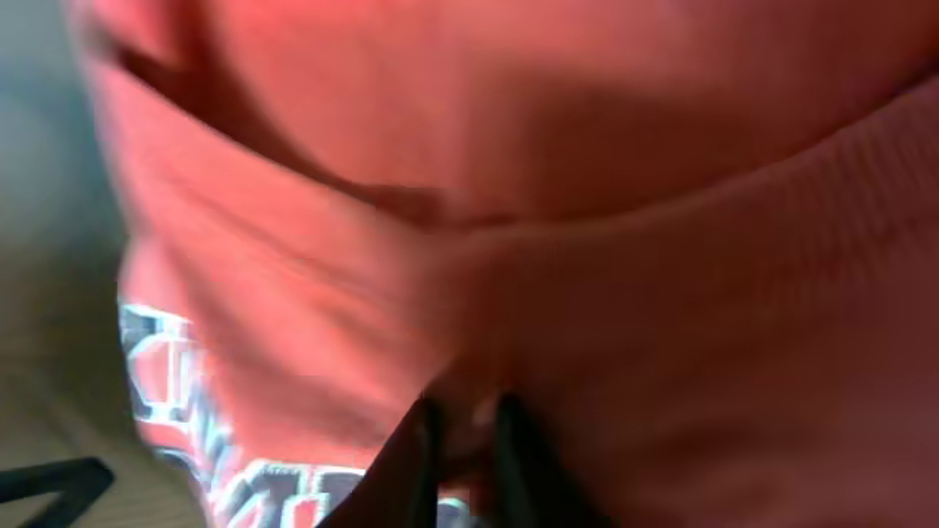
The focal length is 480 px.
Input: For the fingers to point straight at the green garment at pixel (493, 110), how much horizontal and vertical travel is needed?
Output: Not in frame.
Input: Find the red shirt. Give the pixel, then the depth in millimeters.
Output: (512, 220), 115 millimetres
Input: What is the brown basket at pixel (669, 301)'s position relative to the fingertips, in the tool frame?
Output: Can't see any brown basket.
